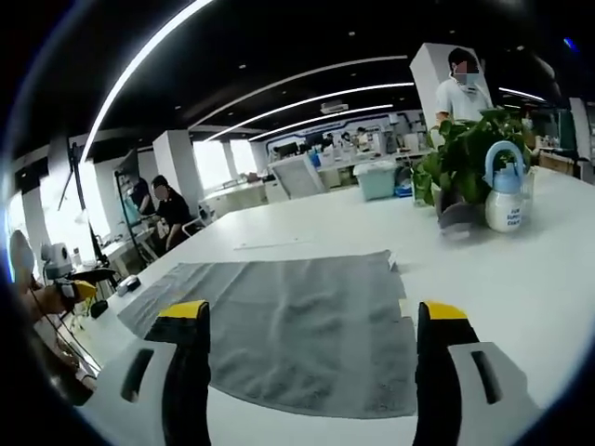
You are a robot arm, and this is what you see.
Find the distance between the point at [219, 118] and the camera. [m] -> 4.309 meters
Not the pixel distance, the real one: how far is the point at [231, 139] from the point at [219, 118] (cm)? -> 121.5 centimeters
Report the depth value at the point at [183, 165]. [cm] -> 372.5 centimeters
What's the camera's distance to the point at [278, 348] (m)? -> 0.225 meters
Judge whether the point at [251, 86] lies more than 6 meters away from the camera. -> no
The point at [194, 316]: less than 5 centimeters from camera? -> no
